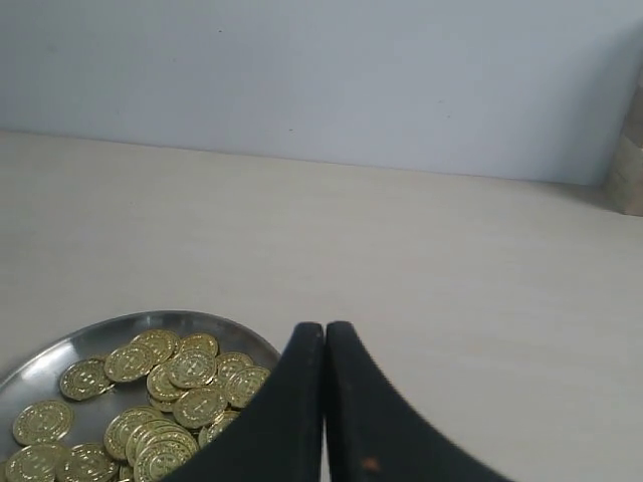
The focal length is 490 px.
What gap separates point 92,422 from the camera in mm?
319

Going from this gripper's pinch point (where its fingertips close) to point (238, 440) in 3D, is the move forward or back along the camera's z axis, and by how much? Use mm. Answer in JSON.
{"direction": "back", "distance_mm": 51}

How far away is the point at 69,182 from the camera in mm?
598

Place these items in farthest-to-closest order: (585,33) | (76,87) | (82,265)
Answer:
(76,87) > (585,33) > (82,265)

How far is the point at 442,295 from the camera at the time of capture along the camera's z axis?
457 millimetres

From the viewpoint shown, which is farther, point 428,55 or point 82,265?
point 428,55

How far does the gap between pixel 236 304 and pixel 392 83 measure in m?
0.36

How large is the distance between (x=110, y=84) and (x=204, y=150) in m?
0.15

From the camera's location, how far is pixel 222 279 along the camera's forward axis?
0.46 meters

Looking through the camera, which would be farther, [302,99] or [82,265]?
[302,99]

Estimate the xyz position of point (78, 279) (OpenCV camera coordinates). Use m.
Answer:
(-0.214, 0.051, 0.443)

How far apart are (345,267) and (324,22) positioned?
30.4 cm

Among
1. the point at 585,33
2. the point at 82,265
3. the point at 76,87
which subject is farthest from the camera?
the point at 76,87

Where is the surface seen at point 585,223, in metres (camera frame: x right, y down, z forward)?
(0.317, 0.001, 0.597)

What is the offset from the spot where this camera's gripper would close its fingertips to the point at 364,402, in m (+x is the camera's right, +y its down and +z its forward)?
(0.008, -0.003, -0.039)

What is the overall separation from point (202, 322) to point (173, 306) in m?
0.05

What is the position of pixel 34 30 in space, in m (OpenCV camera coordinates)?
(-0.360, -0.243, 0.631)

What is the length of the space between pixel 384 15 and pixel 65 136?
470 mm

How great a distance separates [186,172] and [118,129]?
5.44 inches

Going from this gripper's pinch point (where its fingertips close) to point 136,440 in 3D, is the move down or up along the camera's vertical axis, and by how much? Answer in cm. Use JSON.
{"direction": "down", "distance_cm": 9.8}

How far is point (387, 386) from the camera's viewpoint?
0.09 meters

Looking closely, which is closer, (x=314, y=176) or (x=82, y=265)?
(x=82, y=265)

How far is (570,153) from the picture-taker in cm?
66.0

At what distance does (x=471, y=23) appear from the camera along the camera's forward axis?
1.902 feet

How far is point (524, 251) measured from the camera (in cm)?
53.2

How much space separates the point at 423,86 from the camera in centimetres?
62.7

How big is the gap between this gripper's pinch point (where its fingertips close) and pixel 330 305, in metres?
0.32
